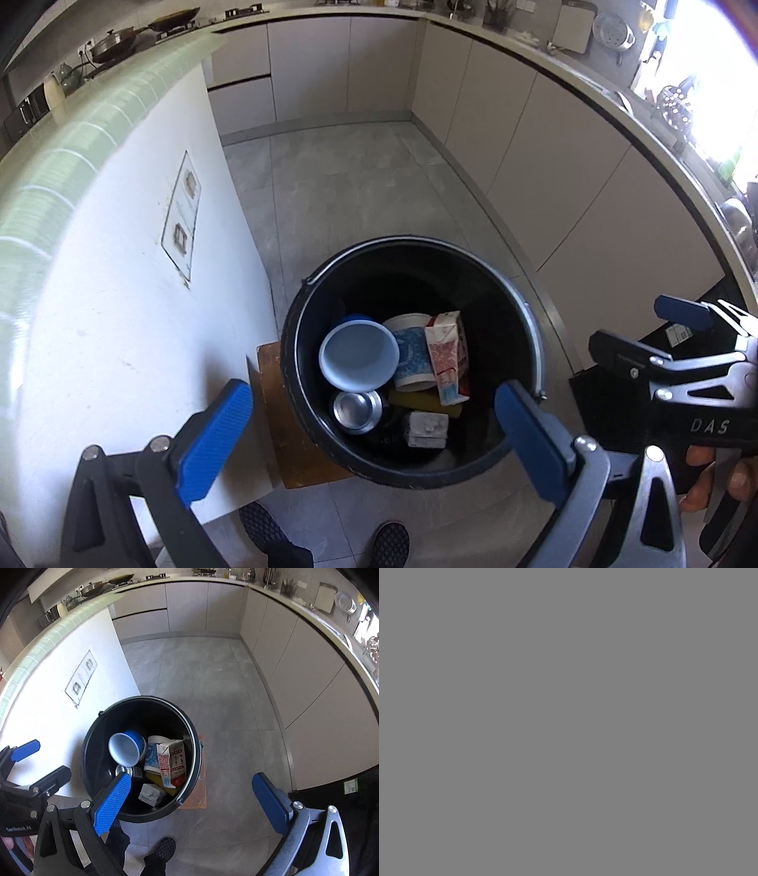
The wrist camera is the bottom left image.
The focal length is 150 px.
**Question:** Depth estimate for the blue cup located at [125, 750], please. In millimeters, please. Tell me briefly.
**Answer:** The camera is 319 millimetres from the blue cup located at [125, 750].

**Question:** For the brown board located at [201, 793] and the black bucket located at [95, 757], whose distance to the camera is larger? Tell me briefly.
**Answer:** The brown board is farther.

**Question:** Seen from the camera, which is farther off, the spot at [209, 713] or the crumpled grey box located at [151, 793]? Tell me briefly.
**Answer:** The spot at [209, 713] is more distant.

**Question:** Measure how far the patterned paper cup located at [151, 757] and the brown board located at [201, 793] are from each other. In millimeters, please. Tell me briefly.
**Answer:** I'd say 209 millimetres.

